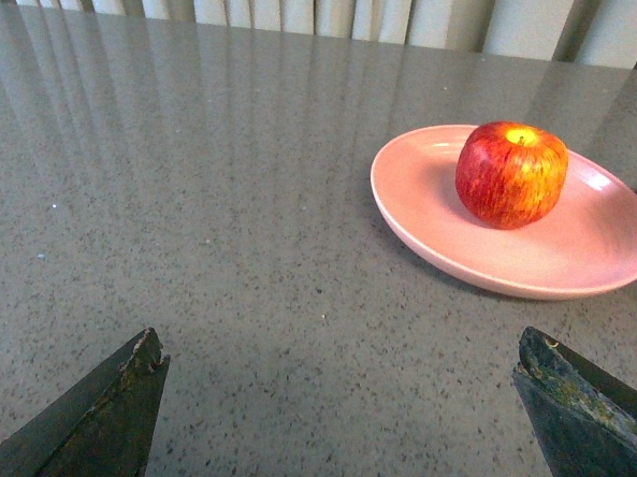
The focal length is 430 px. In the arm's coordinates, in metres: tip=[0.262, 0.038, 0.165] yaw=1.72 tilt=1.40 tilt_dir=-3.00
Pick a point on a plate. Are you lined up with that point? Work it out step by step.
Plate: pixel (578, 253)
Going straight down, the gripper lands: below the image
Error right in the image ≈ 0.193 m
Error up in the image ≈ 0.158 m
Image right, in the arm's axes = (cos(yaw), sin(yaw)) = (cos(1.72), sin(1.72)) = (-0.149, 0.989)
Image up, in the arm's axes = (-sin(yaw), cos(yaw)) = (-0.989, -0.149)
Move = error right * image right + error up * image up = 0.193 * (-0.149, 0.989) + 0.158 * (-0.989, -0.149) = (-0.185, 0.167) m
Target = tip + move = (0.262, 0.038) + (-0.185, 0.167) = (0.077, 0.205) m
Length of the move = sqrt((-0.185)^2 + 0.167^2) = 0.249 m
Lined up (within 0.02 m)? 0.249 >= 0.02, so no
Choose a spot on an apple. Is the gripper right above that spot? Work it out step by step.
Apple: pixel (511, 168)
Going straight down, the gripper lands: below the image
Error right in the image ≈ 0.130 m
Error up in the image ≈ 0.174 m
Image right, in the arm's axes = (cos(yaw), sin(yaw)) = (cos(1.72), sin(1.72)) = (-0.149, 0.989)
Image up, in the arm's axes = (-sin(yaw), cos(yaw)) = (-0.989, -0.149)
Move = error right * image right + error up * image up = 0.130 * (-0.149, 0.989) + 0.174 * (-0.989, -0.149) = (-0.191, 0.103) m
Target = tip + move = (0.262, 0.038) + (-0.191, 0.103) = (0.071, 0.141) m
Length of the move = sqrt((-0.191)^2 + 0.103^2) = 0.217 m
Lined up (within 0.02 m)? 0.217 >= 0.02, so no
